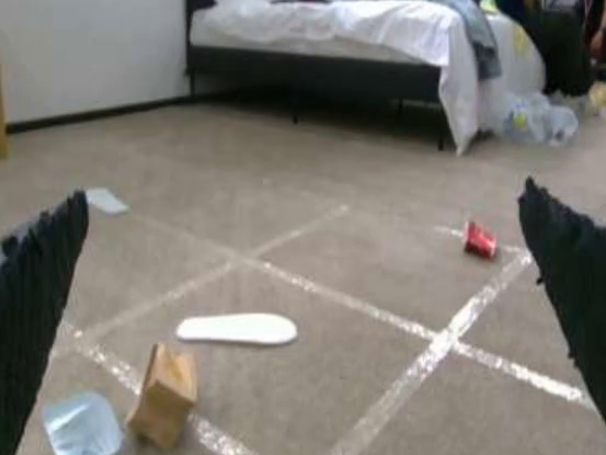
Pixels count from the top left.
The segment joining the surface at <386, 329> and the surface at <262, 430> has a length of 0.41 metres.
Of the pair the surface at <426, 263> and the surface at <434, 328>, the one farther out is the surface at <426, 263>.
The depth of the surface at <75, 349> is 1.10 metres.
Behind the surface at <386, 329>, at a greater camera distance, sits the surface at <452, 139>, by 1.72 metres.
